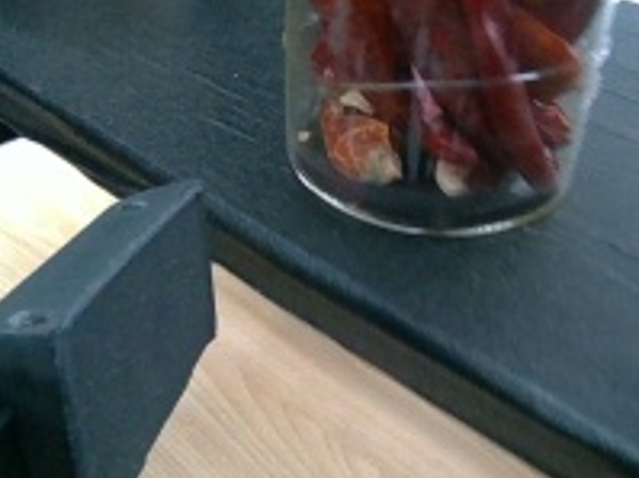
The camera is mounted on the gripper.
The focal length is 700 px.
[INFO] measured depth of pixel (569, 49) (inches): 4.7
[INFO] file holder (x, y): Not visible
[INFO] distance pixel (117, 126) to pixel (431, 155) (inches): 3.1
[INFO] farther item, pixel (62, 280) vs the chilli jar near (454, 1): chilli jar near (454, 1)
